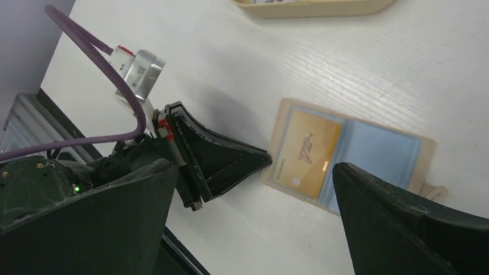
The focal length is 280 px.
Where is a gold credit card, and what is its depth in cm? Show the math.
Pixel: (311, 135)
Edges: (293, 189), (318, 115)
Size in pixels = sqrt((318 - 293)^2 + (189 - 115)^2) = 78 px
True size ≈ 8.8 cm
Depth = focal length * true size / size in pixels = 280 * 8.8 / 78 = 31.6 cm
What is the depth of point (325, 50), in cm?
30.1
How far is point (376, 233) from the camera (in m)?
0.10
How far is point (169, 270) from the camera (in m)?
0.38
